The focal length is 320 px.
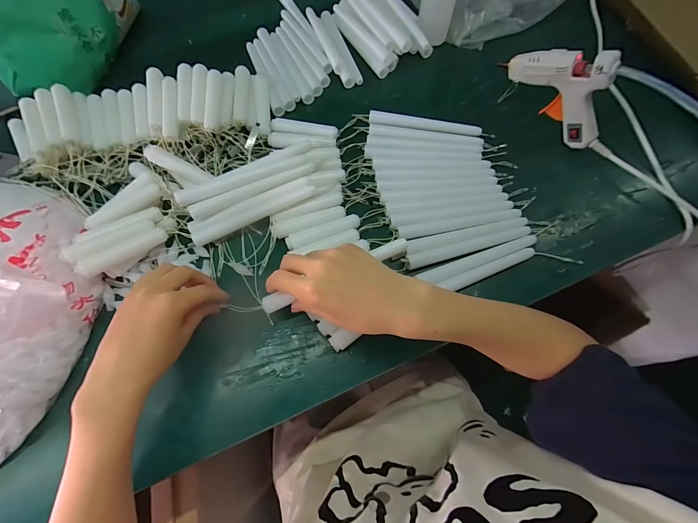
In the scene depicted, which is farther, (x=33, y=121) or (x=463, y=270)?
(x=33, y=121)

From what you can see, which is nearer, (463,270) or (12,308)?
(12,308)

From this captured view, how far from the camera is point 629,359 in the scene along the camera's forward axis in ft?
2.964

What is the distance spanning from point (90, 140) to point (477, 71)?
0.539 m

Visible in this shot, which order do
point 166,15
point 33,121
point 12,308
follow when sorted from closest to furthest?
1. point 12,308
2. point 33,121
3. point 166,15

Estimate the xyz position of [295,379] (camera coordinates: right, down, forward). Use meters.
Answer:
(-0.055, 0.121, 0.324)

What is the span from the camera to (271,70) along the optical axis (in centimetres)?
45.8

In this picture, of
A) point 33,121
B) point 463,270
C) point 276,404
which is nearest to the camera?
point 276,404

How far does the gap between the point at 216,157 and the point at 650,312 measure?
102.1 cm

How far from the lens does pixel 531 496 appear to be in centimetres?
20.8

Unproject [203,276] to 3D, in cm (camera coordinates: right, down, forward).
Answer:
(-15.1, 1.6, 32.6)

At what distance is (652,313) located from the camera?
770mm

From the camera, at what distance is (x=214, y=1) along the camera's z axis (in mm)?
522

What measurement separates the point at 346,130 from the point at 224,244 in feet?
0.718

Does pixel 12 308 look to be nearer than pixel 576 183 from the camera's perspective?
Yes

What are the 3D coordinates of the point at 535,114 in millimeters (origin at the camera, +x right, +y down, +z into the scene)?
(248, -196, 419)

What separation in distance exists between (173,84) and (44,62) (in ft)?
0.591

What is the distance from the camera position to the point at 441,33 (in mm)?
465

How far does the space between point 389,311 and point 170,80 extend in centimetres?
41.3

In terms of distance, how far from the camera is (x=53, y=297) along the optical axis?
0.257 metres

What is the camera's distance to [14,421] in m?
0.300

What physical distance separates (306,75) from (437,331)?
400 mm

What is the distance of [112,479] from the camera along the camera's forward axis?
0.815 feet
